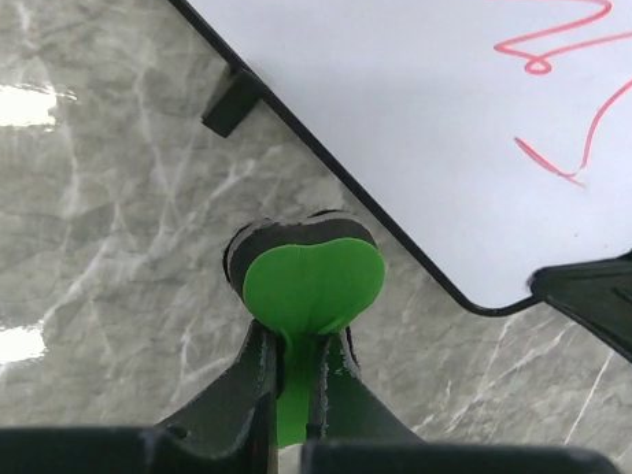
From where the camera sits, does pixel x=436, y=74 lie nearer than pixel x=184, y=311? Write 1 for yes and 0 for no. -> 1
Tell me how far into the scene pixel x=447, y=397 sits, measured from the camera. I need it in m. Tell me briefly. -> Roughly 0.332m.
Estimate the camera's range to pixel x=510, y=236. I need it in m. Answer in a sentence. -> Pixel x=510, y=236 sits about 0.238m away.
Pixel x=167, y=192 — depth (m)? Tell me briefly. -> Around 0.247m.
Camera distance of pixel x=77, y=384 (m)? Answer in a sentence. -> I'd estimate 0.247m.
